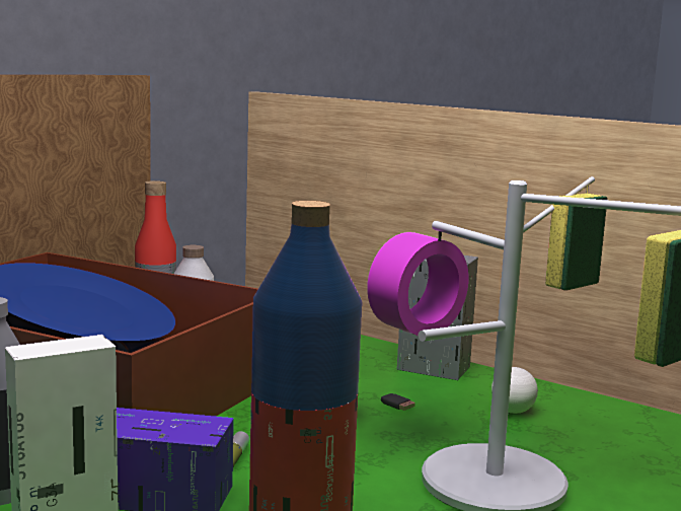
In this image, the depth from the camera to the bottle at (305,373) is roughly 71.6 centimetres.
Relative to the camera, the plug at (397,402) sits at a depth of 114.4 centimetres.
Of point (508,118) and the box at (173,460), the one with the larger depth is point (508,118).
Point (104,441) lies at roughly 81.0 centimetres from the camera.
